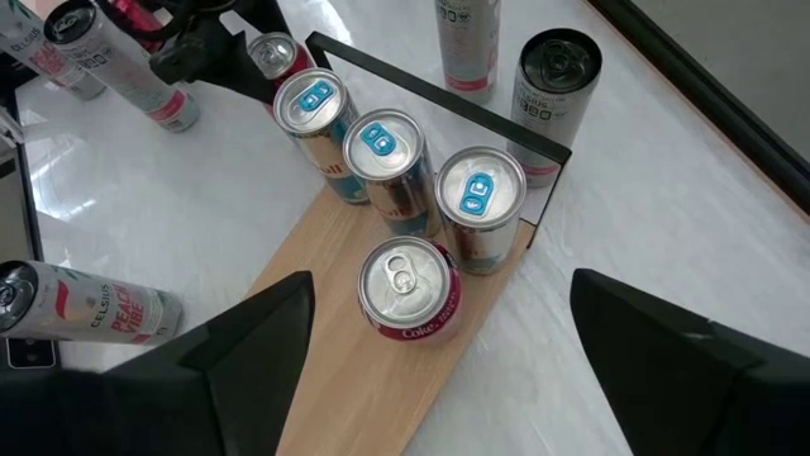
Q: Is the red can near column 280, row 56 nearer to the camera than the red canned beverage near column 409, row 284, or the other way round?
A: The red canned beverage
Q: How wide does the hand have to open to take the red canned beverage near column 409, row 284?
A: Approximately 60 mm
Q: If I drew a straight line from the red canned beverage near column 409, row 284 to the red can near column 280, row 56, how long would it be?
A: Approximately 237 mm
